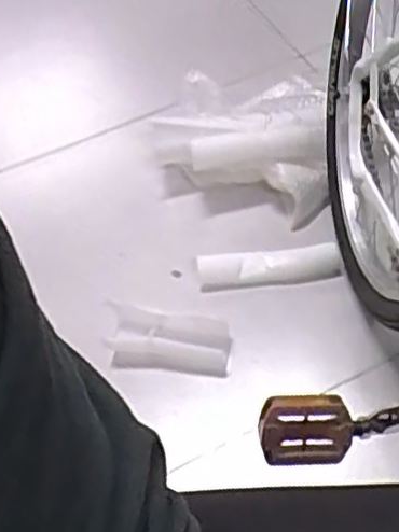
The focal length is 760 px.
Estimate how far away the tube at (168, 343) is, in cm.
100.3
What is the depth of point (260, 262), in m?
1.028
